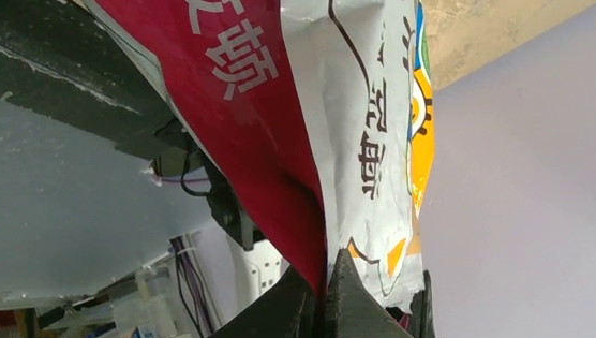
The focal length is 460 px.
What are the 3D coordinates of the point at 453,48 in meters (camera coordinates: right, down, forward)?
(0.241, -0.185, 0.688)

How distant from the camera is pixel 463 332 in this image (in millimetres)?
734

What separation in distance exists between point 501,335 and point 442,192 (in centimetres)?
25.5

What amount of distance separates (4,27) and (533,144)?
2.423 feet

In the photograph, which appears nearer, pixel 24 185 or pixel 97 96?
pixel 97 96

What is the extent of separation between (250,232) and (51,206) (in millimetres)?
260

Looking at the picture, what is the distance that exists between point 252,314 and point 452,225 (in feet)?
2.440

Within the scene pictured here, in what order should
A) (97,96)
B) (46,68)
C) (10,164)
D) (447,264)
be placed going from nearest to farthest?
1. (46,68)
2. (97,96)
3. (10,164)
4. (447,264)

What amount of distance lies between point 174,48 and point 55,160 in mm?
458

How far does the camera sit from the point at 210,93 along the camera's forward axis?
130 mm

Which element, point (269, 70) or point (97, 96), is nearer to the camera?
point (269, 70)

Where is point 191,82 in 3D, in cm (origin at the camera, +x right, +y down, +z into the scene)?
(-2.9, -2.4, 13.1)

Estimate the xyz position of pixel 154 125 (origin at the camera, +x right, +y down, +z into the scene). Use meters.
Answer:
(-0.159, -0.049, 0.543)

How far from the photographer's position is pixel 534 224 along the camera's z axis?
730 mm

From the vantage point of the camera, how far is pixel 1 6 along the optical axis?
1.131ft

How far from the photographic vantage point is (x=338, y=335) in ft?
0.256

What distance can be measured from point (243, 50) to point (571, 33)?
0.846 m

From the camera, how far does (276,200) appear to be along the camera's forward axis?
0.124 metres

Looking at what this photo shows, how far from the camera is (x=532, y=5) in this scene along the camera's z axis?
662 mm

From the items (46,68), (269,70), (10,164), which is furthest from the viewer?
(10,164)

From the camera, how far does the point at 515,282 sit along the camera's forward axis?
2.369 ft

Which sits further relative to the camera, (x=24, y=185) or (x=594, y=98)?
(x=594, y=98)

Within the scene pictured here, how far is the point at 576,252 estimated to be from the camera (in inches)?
27.51
